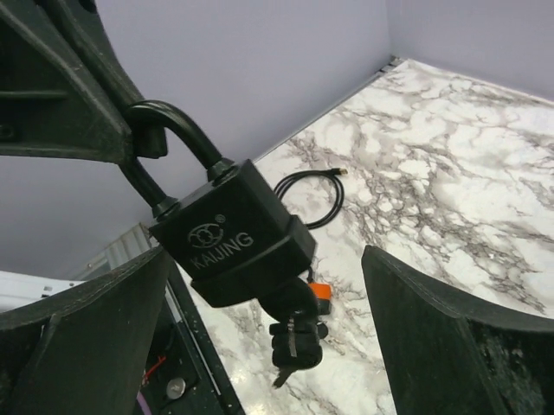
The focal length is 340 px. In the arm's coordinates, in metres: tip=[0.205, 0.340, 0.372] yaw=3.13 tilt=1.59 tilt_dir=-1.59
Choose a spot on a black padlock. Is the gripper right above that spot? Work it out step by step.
Black padlock: at (231, 233)
Going straight down, the gripper lands at: (265, 254)
Error right in the picture: about -0.005 m
Error up in the picture: about -0.004 m
Picture right, in the arm's axes = (cos(yaw), sin(yaw)) = (cos(3.13), sin(3.13)) = (-1.000, 0.012)
Picture up, in the arm's axes = (-sin(yaw), cos(yaw)) = (-0.012, -1.000)
Move = error right * picture right + error up * picture up = -0.005 * (-1.000, 0.012) + (-0.004) * (-0.012, -1.000) = (0.005, 0.004) m
New position = tip + move = (0.205, 0.340) + (0.005, 0.004) = (0.210, 0.344) m
Length of the move = sqrt(0.005^2 + 0.004^2) = 0.006 m
Lined up (within 0.02 m)? 0.006 < 0.02, so yes
